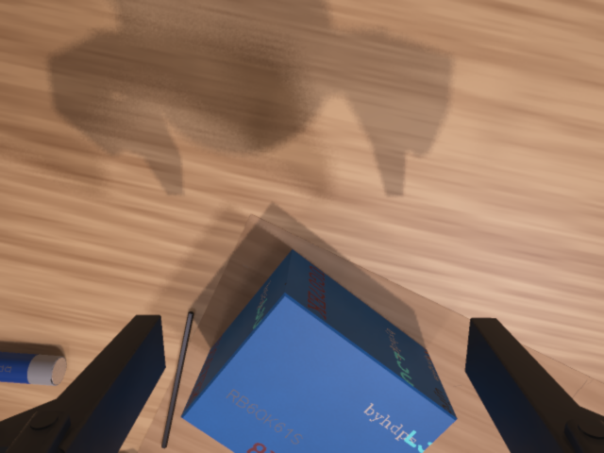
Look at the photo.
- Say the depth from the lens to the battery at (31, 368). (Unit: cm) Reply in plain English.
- Looks like 22.1 centimetres.
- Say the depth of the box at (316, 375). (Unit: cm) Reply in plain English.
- Looks like 17.1 centimetres.
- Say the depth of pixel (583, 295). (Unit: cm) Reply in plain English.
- Looks like 21.6 centimetres.
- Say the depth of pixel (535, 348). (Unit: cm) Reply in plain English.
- Looks like 22.4 centimetres.
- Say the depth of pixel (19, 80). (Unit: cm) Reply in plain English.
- Looks like 19.9 centimetres.
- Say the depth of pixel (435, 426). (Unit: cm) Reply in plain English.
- Looks like 17.5 centimetres.
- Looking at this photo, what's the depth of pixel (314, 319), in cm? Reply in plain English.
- Its depth is about 16.5 centimetres.
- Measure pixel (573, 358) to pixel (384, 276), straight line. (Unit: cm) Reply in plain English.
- Roughly 10.3 centimetres.
